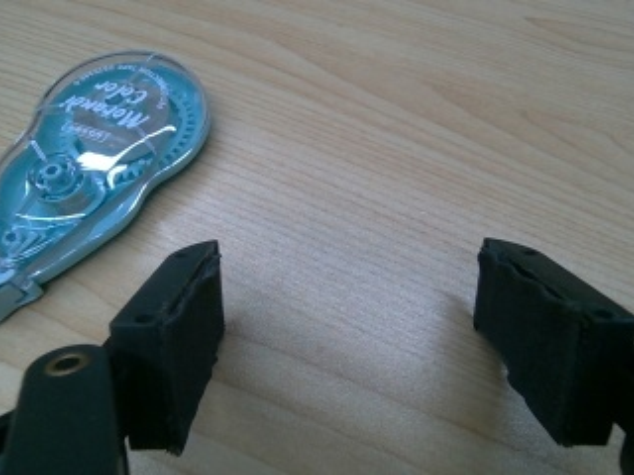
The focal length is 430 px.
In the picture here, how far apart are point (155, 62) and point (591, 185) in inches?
5.59

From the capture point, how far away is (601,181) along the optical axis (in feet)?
0.44

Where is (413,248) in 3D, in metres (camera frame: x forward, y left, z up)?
(0.120, -0.027, -0.003)

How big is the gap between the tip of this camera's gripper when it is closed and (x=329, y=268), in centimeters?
0.6

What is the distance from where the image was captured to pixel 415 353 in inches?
4.14

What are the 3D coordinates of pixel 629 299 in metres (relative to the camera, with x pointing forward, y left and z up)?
(0.113, -0.082, -0.016)

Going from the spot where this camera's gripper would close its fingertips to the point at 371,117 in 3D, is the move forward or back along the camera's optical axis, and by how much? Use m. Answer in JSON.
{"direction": "forward", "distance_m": 0.033}

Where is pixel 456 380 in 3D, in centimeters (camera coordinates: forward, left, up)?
(10.2, -3.3, -3.4)

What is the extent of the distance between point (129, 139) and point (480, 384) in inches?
4.46

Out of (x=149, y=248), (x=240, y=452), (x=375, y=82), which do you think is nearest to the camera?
(x=240, y=452)

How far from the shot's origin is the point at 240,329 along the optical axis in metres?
0.11

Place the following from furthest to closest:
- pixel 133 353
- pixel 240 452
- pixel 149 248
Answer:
pixel 149 248 → pixel 240 452 → pixel 133 353

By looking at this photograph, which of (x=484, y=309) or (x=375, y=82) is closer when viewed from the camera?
(x=484, y=309)

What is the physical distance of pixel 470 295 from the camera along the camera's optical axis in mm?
113

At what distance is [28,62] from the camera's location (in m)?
0.16

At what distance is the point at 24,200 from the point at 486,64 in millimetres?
159

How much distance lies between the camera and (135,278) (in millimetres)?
114

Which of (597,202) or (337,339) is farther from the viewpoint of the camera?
(597,202)

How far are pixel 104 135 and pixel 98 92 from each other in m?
0.02

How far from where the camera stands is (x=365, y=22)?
173mm

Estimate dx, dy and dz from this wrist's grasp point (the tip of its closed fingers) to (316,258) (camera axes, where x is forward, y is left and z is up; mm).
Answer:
(6, 8, 1)

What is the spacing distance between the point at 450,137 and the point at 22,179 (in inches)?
5.03

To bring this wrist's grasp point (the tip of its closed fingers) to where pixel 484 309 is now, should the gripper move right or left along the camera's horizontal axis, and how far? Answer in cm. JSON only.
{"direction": "right", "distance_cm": 3.0}

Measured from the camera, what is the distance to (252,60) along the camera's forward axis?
0.527 feet

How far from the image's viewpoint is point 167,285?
7.3cm

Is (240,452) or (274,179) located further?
(274,179)
